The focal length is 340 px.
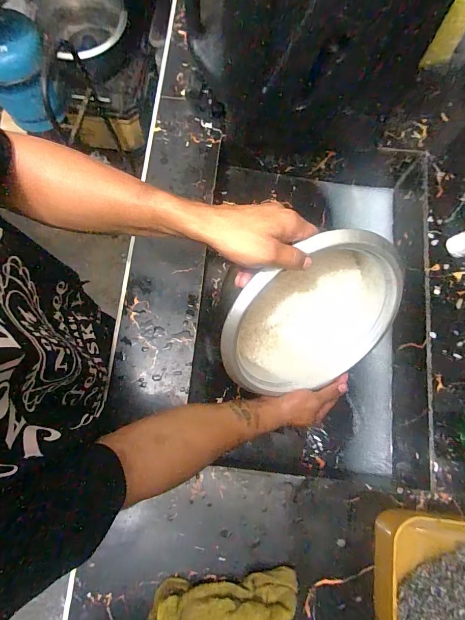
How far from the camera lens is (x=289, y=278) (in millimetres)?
492

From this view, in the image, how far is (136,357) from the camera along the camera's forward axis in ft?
1.607

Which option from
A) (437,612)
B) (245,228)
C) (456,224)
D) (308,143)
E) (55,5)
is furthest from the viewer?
(55,5)

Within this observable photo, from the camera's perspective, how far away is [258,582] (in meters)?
0.395

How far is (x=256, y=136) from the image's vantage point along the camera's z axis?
640mm

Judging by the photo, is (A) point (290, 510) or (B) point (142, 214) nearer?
(B) point (142, 214)

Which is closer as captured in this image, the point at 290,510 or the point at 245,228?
the point at 245,228

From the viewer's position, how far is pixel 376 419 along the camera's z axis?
0.588m

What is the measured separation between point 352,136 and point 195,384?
0.488 metres

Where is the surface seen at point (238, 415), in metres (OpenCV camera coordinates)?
(0.006, 0.147, 0.457)

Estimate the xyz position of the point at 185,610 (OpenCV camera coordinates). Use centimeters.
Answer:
(-5.5, 34.8, 36.2)

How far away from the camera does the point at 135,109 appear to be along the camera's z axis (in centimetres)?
148.4

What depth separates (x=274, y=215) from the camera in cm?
35.2

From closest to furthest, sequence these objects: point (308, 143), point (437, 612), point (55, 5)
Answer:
point (437, 612) < point (308, 143) < point (55, 5)

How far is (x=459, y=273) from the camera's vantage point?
553mm

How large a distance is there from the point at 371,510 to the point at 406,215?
537 mm

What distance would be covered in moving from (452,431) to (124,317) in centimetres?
49.2

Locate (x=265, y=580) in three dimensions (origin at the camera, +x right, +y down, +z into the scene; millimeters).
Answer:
(39, 336, 398)

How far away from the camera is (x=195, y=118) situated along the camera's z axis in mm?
614

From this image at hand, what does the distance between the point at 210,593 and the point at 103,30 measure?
191.9 centimetres

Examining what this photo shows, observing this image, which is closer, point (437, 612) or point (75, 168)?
point (75, 168)

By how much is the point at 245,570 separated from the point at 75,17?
76.20 inches

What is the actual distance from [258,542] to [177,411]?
7.94 inches
